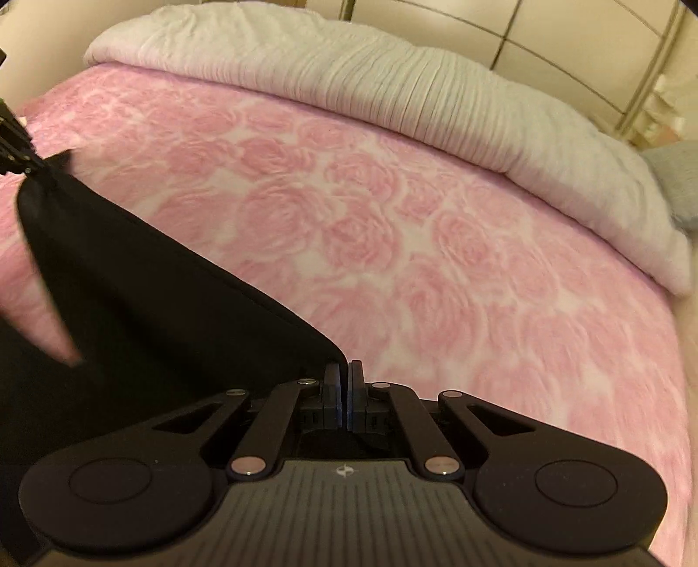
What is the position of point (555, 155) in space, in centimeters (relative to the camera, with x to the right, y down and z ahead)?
(40.9, -25.7, 51.8)

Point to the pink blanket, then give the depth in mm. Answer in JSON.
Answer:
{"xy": [415, 245], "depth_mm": 434}

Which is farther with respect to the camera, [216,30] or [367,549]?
[216,30]

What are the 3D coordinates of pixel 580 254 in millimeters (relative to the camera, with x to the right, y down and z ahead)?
(450, -60, 519)

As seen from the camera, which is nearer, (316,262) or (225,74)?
(316,262)

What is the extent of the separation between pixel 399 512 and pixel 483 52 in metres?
1.998

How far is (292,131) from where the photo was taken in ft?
1.799

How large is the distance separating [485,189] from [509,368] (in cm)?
35.5

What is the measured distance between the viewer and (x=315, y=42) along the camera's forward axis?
61.4 cm

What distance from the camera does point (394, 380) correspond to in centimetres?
31.7

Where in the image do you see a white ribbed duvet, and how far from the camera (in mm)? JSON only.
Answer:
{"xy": [437, 96], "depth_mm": 546}

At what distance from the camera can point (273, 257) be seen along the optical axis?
14.83 inches

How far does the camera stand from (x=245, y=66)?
590mm

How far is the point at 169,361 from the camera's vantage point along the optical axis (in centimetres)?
22.0

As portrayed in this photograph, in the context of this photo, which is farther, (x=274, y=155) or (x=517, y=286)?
(x=274, y=155)

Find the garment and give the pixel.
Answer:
(152, 306)

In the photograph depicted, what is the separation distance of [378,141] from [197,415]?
0.596m

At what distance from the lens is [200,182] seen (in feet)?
1.413

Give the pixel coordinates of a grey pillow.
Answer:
[673, 183]

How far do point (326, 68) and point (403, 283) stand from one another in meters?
0.492

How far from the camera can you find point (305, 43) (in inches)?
23.98
